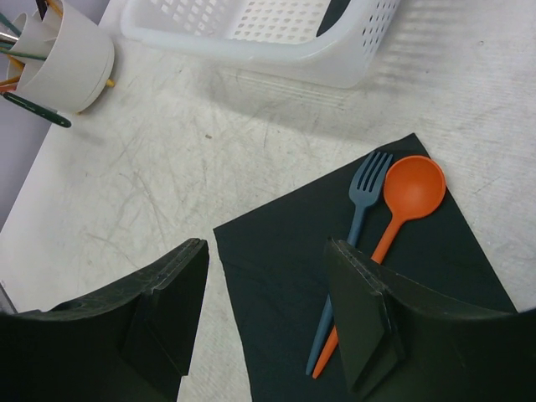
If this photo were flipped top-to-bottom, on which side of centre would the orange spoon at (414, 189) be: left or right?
right
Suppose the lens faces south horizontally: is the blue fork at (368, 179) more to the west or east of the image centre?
west
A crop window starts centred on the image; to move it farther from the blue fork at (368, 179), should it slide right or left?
left
